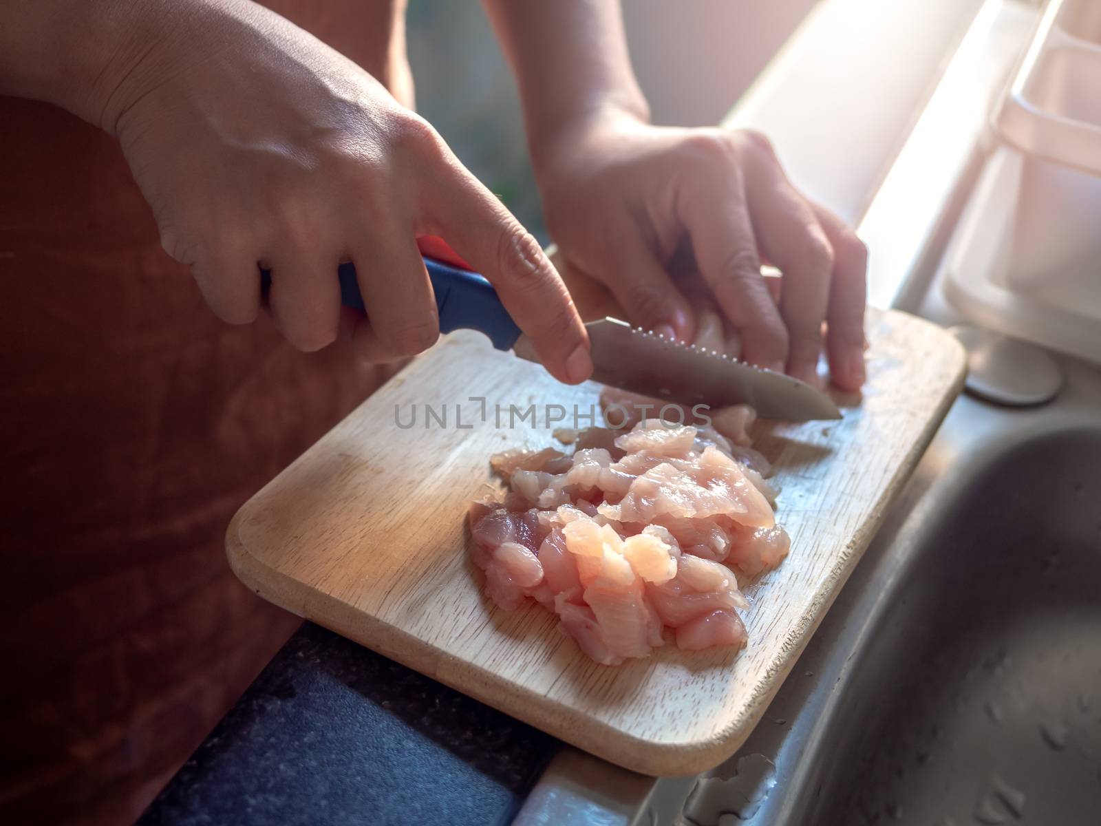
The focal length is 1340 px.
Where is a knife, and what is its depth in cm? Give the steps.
Location: (618, 354)
Endpoints: (261, 274), (838, 416)
Apparent span = sqrt((838 - 261)^2 + (416 - 274)^2) = 594 px
Real span: about 22.3 cm
Distance = focal length * real span / apparent span = 1340 * 22.3 / 594 = 50.3 cm
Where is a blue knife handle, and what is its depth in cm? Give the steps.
Location: (451, 300)
Endpoints: (260, 271), (511, 317)
Apparent span = sqrt((511 - 260)^2 + (317 - 271)^2) = 255 px
Real span: about 9.2 cm
Distance = focal length * real span / apparent span = 1340 * 9.2 / 255 = 48.3 cm
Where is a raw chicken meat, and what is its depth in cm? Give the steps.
Location: (632, 537)
Endpoints: (471, 543), (782, 530)
Apparent span = sqrt((782 - 471)^2 + (543 - 530)^2) = 311 px
Real span: about 10.2 cm
Distance = focal length * real span / apparent span = 1340 * 10.2 / 311 = 43.9 cm
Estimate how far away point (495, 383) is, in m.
0.52
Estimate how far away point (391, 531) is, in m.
0.45
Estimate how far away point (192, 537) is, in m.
0.53
